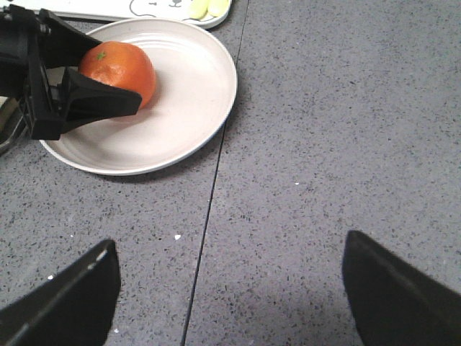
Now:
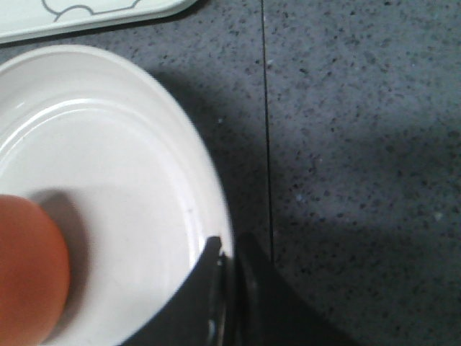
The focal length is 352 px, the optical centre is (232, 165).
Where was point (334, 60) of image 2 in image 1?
[268, 62]
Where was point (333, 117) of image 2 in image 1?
[263, 81]
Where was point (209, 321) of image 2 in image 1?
on the gripper
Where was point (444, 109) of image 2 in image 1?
[304, 85]
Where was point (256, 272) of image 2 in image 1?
on the gripper
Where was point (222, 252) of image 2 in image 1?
on the gripper
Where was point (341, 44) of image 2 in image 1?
[273, 58]
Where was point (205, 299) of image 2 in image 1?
on the gripper
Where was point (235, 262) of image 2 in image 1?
on the gripper
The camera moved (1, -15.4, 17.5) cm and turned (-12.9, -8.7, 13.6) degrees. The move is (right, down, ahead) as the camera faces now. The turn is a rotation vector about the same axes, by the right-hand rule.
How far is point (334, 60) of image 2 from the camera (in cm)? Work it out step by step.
In image 1: (268, 62)
Lens distortion: small
With the camera's turn undone = (268, 62) rotated by (12.9, 8.7, -13.6) degrees = (291, -48)
Shift in y = -48 - 60 = -108 px
Pixels from centre = -48 - 165 = -213 px
Depth = (focal length * move down - pixels from centre * move ahead) / shift = (352 * (-15.4) - (-213) * 17.5) / (-108) = (-5420.8 - (-3727.5)) / (-108) = -1693.3 / (-108) = 15.7 cm
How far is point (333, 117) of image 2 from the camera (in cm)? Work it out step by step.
In image 1: (263, 81)
Lens distortion: small
With the camera's turn undone = (263, 81) rotated by (12.9, 8.7, -13.6) degrees = (290, -24)
Shift in y = -24 - 117 = -141 px
Pixels from centre = -24 - 165 = -189 px
Depth = (focal length * move down - pixels from centre * move ahead) / shift = (352 * (-15.4) - (-189) * 17.5) / (-141) = (-5420.8 - (-3307.5)) / (-141) = -2113.3 / (-141) = 15.0 cm
